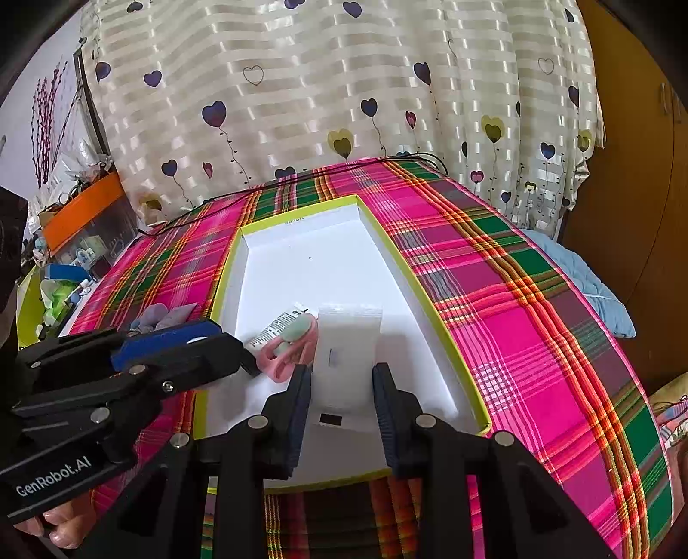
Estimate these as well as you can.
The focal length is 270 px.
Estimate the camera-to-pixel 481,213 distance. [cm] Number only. 28.6
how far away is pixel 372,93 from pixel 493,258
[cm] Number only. 49.3
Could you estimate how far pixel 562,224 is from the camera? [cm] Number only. 69.3
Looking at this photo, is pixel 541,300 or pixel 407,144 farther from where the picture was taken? pixel 407,144
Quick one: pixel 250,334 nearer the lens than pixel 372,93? yes
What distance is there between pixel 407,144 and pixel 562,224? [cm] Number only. 67.8
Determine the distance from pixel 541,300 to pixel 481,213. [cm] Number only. 15.8
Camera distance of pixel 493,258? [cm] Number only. 22.2
